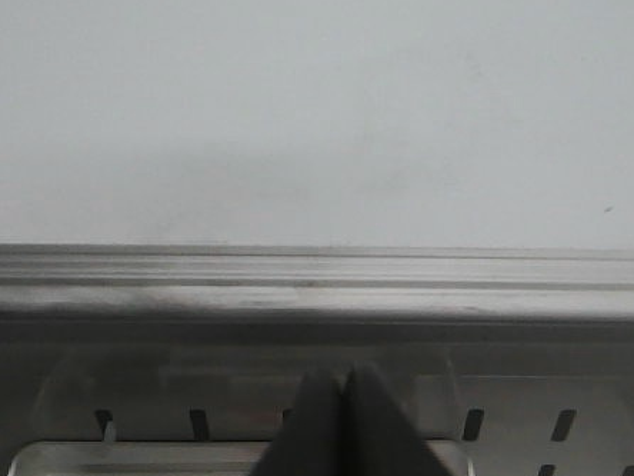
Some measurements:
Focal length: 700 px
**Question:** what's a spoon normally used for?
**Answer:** eating or stirring food

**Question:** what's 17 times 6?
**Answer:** 102

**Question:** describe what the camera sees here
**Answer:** A plain pale surface with a ridged metallic edge runs across the view, with a grey slotted panel below it and a dark, blurry gripper shape at the bottom.

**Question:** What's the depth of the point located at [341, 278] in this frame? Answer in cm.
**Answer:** 19.5

